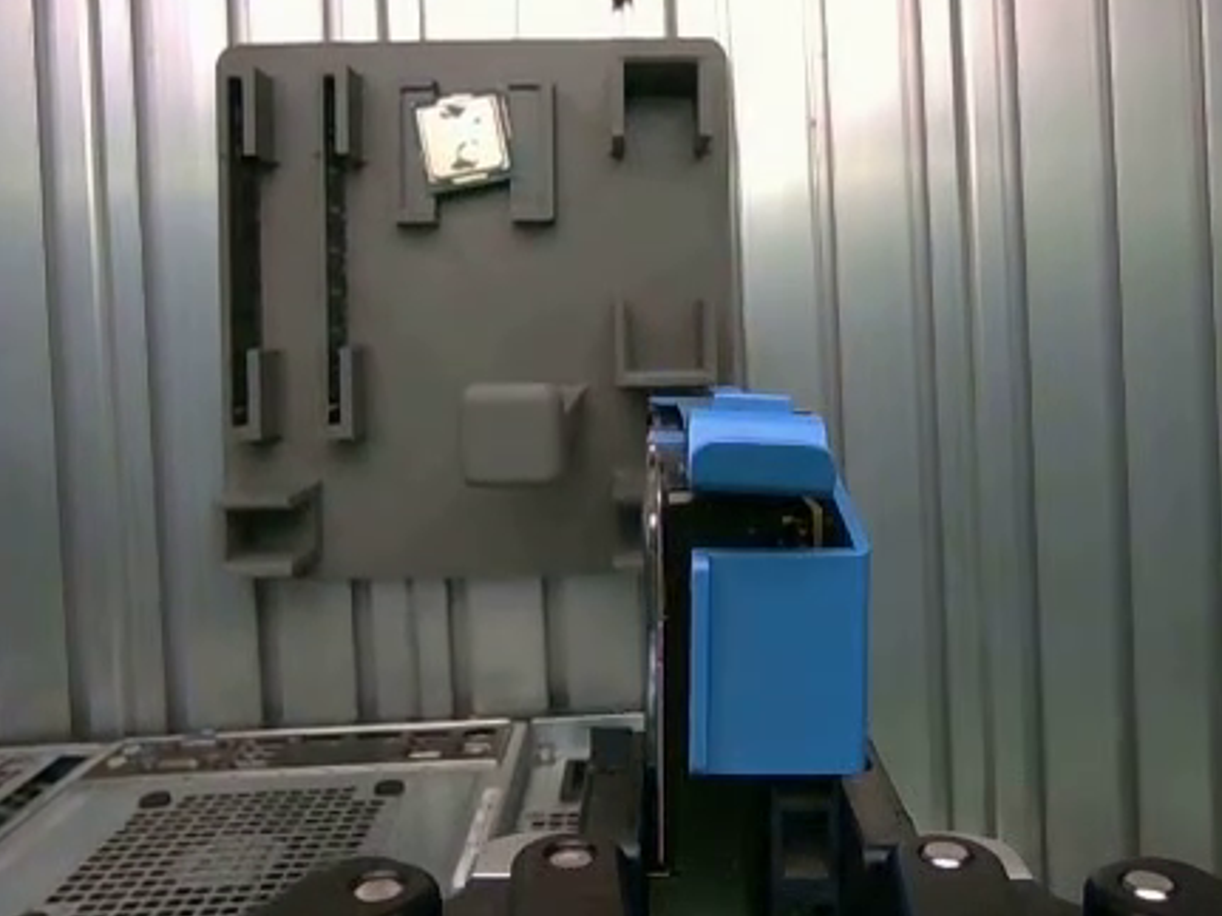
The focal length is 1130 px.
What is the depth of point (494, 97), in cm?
44.3
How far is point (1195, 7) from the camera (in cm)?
47.0
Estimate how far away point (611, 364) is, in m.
0.457
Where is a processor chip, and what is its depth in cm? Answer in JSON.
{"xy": [463, 131], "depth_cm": 44.2}
